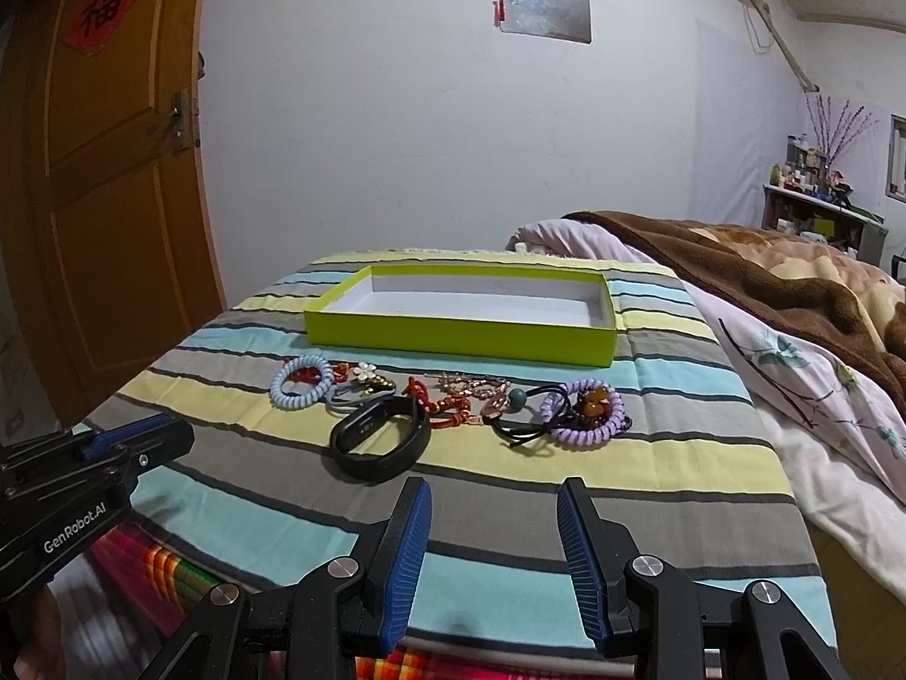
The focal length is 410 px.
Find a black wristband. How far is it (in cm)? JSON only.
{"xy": [370, 416], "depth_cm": 25.3}
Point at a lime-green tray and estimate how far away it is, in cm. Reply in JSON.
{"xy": [539, 327], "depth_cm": 31.4}
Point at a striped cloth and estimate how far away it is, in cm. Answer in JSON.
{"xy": [256, 505], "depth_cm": 19.6}
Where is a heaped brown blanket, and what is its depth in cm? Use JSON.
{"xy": [837, 314], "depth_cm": 51.7}
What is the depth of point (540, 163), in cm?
143.3
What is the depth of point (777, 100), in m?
1.523
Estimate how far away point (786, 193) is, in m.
1.737
